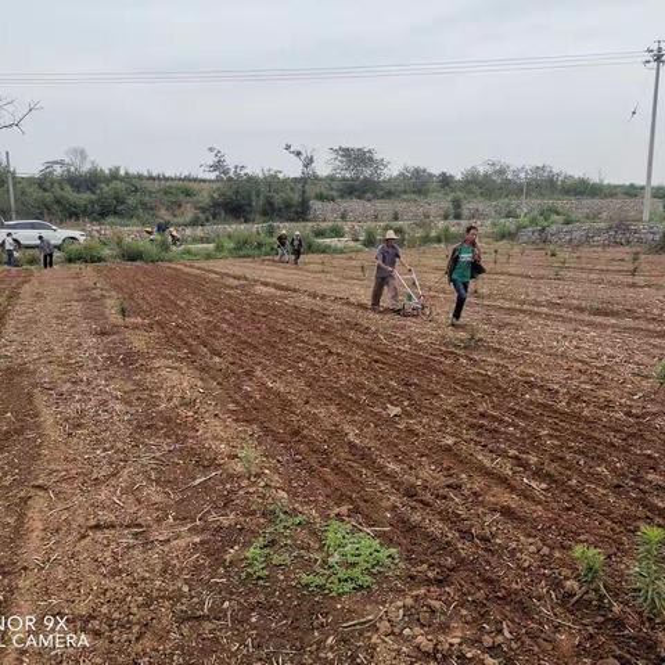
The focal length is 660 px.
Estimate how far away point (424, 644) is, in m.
3.219
